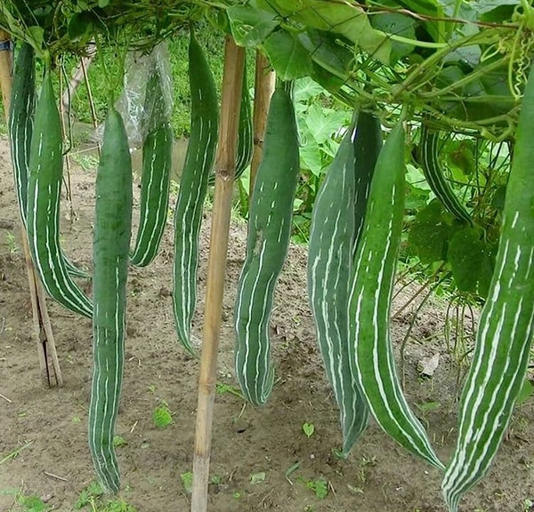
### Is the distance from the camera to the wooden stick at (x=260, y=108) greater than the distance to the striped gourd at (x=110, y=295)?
Yes

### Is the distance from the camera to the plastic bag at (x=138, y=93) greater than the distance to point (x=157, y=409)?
No

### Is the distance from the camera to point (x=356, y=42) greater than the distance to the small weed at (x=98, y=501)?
No

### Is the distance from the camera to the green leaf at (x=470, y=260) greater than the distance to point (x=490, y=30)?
Yes

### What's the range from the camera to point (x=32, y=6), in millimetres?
Depth: 2094 mm.

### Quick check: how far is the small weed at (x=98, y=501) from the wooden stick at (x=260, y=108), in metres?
Somewhere around 0.880 m.

